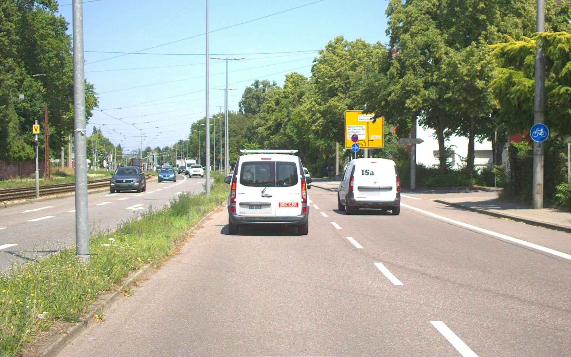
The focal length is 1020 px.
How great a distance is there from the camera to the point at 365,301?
38.4 ft

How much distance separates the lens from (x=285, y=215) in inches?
834

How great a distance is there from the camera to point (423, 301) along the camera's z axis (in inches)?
457

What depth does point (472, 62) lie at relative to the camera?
186 feet

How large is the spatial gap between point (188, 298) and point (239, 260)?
472 cm

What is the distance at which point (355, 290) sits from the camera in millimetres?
12643

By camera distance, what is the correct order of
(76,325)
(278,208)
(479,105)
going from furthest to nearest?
(479,105) > (278,208) > (76,325)

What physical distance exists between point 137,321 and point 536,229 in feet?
61.4

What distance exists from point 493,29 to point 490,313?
50139 mm

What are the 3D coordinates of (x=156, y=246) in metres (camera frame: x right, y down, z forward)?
(-2.04, 1.15, 16.36)

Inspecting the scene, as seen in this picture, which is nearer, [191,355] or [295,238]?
[191,355]

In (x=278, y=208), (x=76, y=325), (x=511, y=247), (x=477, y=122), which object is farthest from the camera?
(x=477, y=122)

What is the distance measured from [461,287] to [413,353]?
4.68 metres

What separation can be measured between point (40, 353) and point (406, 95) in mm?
52432

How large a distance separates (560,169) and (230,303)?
2495 centimetres

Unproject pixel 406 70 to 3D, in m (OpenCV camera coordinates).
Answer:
(7.18, -6.08, 59.49)

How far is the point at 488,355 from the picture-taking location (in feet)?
27.6

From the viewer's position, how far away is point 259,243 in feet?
66.1

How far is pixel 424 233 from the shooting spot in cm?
2360

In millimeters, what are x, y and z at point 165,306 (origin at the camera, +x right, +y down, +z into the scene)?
(-1292, 1432, 11171)

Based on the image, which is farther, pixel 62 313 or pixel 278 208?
pixel 278 208

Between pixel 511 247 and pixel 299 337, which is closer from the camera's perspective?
pixel 299 337

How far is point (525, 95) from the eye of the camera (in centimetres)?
3519
